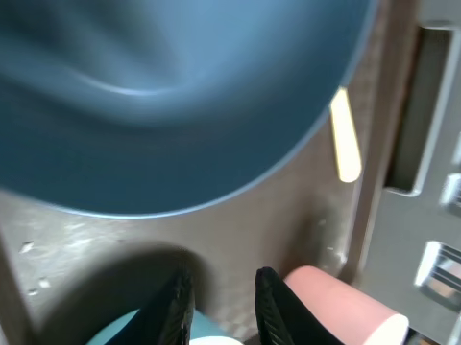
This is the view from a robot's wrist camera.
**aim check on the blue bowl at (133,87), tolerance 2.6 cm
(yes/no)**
no

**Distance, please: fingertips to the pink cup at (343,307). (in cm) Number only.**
17.6

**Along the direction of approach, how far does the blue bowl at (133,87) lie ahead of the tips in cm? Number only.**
8.0

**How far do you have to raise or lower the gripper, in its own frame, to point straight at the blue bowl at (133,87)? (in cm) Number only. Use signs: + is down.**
-4.4

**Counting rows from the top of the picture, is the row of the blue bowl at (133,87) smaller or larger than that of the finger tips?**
smaller

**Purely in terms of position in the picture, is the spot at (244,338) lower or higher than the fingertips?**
lower

